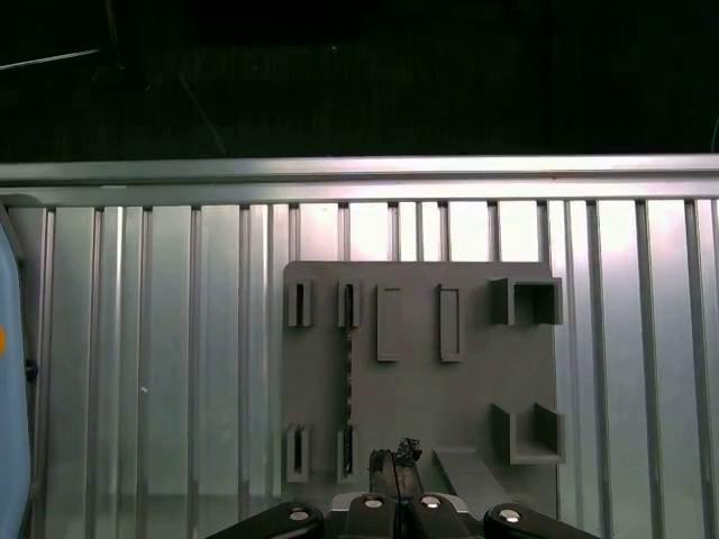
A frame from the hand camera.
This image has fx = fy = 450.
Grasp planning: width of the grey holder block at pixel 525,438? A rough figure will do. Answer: 2 inches
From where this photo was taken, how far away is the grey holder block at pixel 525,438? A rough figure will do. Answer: 13 inches
